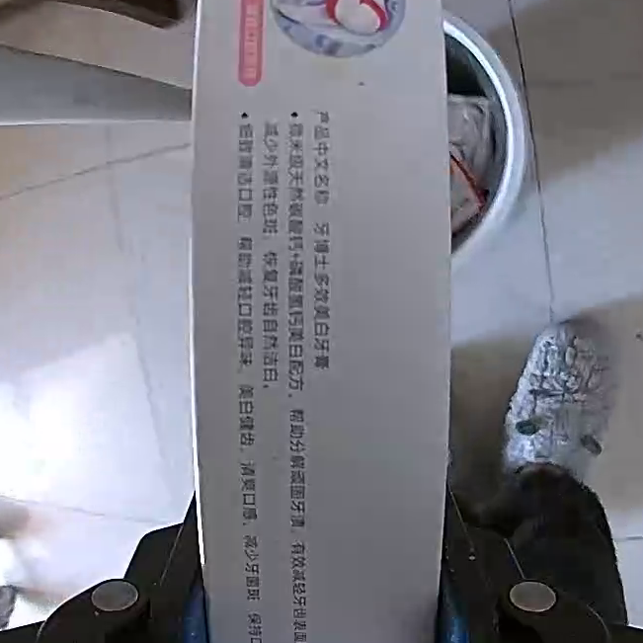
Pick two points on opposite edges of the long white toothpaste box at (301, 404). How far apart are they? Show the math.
Actual size ≈ 3.6 cm
Endpoints: (192, 404), (447, 404)
Size in pixels = 447 − 192 = 255 px
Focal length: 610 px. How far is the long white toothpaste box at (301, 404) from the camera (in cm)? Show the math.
Distance from the camera = focal length × actual size / size in pixels = 610 × 3.6 / 255 = 8.6 cm
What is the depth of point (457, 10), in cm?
64.5
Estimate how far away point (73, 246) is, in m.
0.896
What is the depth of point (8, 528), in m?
1.121
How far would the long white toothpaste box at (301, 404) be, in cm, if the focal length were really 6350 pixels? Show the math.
Distance from the camera = focal length × actual size / size in pixels = 6350 × 3.6 / 255 = 89.6 cm
